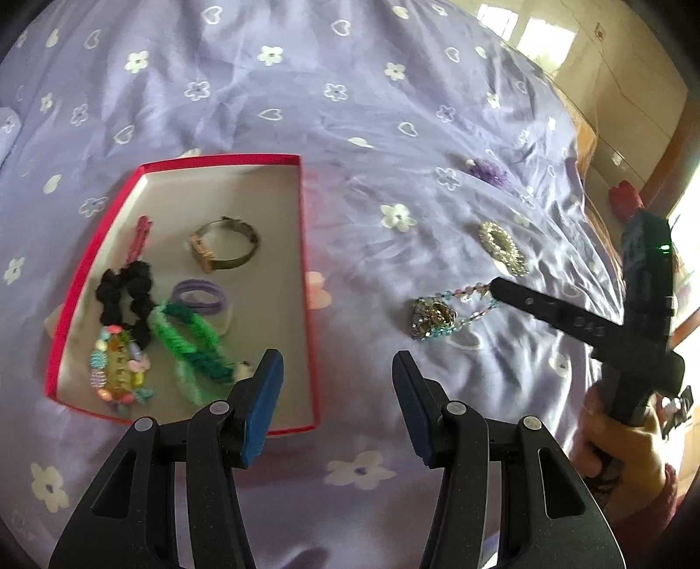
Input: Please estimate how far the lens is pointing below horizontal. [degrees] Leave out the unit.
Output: 52
